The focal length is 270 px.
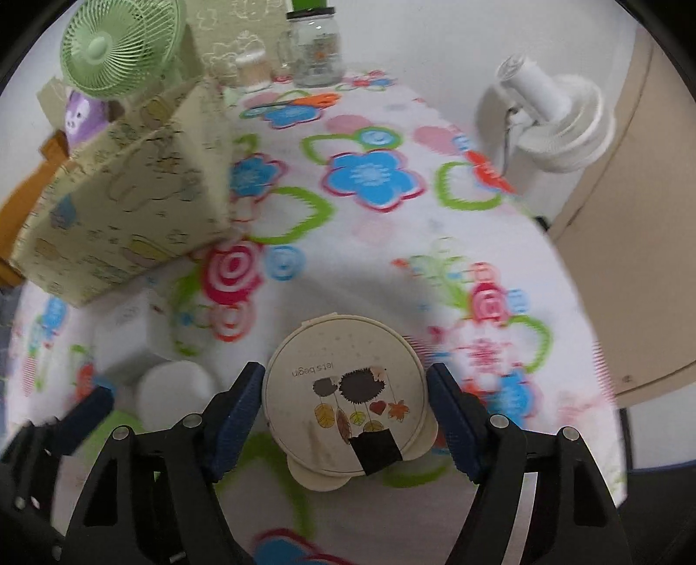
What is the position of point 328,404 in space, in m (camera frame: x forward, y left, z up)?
(0.106, 0.008, -0.045)

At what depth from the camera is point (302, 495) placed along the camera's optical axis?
0.104 m

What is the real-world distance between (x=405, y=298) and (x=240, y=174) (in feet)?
0.604

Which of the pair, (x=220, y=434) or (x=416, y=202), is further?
(x=416, y=202)

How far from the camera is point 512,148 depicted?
1.489 feet

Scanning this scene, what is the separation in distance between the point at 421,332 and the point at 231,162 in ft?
0.741

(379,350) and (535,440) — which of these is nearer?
(535,440)

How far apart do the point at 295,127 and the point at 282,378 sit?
0.861 ft

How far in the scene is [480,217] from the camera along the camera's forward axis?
0.176 m

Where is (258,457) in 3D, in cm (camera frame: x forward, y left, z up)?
(11.4, 4.4, -8.1)

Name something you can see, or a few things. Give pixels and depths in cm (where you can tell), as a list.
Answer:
- green fan (118,48)
- glass jar (316,48)
- white fan (553,117)
- cream round case (344,404): 10.7 cm

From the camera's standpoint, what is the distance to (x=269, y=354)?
138mm

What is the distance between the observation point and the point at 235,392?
0.088 m

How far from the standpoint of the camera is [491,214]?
0.582 feet

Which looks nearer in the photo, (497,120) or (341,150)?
(341,150)

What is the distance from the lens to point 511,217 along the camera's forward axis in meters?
0.176

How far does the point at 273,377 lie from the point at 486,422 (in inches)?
3.40

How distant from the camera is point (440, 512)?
96 mm
